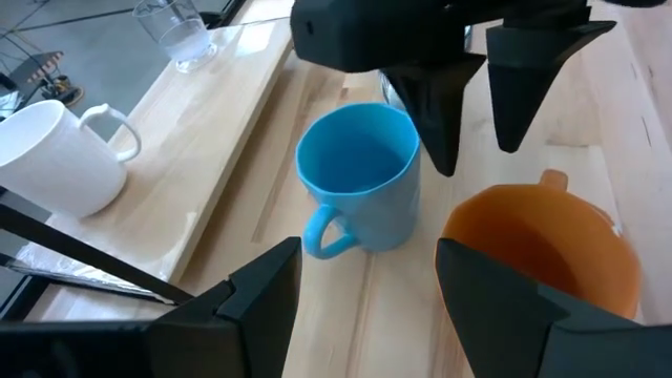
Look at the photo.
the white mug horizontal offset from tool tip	left by 0.253 meters
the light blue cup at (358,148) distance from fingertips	0.188 meters
